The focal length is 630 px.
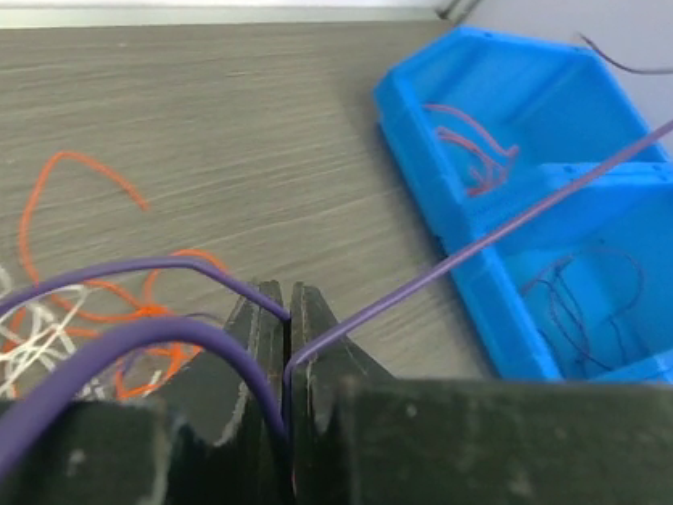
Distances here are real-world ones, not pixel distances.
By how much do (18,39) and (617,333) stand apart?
0.564 meters

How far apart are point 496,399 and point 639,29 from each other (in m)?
0.747

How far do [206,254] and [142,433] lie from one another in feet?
1.287

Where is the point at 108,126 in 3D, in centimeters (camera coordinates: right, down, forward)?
(-15.9, -8.8, 42.8)

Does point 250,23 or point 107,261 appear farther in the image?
point 250,23

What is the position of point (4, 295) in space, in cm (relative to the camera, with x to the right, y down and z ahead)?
(-18.2, 2.3, 33.5)

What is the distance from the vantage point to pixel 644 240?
0.610 meters

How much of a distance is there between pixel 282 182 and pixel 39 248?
0.625 feet

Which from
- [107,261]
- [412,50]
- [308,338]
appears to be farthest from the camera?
[412,50]

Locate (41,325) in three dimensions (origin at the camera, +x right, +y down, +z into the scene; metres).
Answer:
(-0.162, 0.040, 0.339)

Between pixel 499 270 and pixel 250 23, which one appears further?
pixel 250 23

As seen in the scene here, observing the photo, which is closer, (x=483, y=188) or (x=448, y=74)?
(x=448, y=74)

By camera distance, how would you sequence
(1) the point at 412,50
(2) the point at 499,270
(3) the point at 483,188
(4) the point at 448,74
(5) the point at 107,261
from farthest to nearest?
(1) the point at 412,50
(3) the point at 483,188
(4) the point at 448,74
(2) the point at 499,270
(5) the point at 107,261

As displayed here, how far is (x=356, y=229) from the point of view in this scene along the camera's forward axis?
1.650 ft

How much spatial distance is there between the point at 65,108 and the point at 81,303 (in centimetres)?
14.6

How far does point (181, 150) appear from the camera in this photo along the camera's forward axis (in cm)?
45.1

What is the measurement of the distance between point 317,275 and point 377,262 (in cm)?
5.9

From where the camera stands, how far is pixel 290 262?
1.483 ft

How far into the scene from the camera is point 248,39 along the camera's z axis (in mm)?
553

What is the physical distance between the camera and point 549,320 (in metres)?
0.565

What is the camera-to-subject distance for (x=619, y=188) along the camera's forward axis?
0.529m

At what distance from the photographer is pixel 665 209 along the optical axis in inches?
23.33

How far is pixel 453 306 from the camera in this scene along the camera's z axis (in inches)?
20.27
